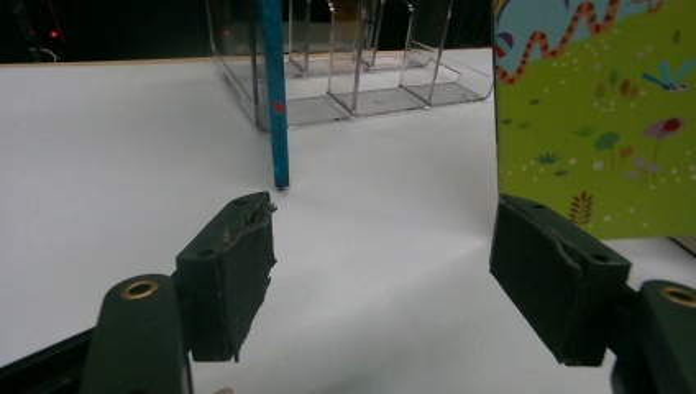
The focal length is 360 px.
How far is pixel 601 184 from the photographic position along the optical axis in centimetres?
18.8

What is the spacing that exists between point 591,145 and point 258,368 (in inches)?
7.40

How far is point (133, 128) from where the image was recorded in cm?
24.5

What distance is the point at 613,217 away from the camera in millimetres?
194

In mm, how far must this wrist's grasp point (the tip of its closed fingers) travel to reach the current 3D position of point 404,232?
79

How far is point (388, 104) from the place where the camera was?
0.319 m

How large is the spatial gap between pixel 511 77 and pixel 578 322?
0.458ft

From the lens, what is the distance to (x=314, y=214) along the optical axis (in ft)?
0.633

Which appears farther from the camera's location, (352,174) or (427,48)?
(427,48)

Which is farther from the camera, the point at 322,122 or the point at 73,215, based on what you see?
the point at 322,122

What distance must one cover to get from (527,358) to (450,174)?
0.420 feet

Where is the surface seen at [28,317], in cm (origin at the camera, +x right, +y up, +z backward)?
(-11.8, -4.4, -13.0)

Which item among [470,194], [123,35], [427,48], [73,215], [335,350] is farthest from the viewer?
[123,35]

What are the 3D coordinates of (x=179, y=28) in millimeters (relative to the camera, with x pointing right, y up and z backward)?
(-683, 684, -1434)

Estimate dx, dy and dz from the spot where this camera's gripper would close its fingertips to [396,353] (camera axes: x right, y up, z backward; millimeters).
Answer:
(8, -52, -21)

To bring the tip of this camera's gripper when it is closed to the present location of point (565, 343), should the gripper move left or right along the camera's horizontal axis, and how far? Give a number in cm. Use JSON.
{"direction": "right", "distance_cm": 2.8}

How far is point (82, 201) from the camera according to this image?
18.3cm

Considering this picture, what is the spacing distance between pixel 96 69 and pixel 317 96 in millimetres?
203

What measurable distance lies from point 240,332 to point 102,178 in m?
0.181

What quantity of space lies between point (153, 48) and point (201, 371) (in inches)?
68.23

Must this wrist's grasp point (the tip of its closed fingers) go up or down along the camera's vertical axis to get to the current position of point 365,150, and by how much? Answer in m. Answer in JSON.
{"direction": "up", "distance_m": 0.040}

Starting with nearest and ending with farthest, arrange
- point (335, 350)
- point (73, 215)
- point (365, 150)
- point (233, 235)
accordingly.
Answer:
1. point (233, 235)
2. point (335, 350)
3. point (73, 215)
4. point (365, 150)

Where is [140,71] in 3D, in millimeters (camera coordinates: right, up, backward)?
(-194, 118, -330)

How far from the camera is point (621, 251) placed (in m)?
0.196

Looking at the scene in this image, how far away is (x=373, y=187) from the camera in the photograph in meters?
0.218

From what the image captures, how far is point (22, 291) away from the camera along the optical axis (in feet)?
0.454
